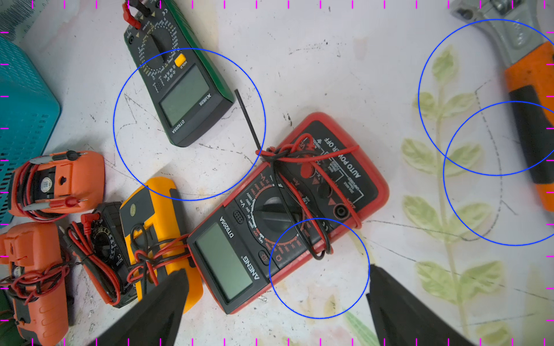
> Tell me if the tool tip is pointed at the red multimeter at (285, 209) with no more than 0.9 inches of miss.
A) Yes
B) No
A
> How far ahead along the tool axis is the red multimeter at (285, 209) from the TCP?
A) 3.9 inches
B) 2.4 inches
B
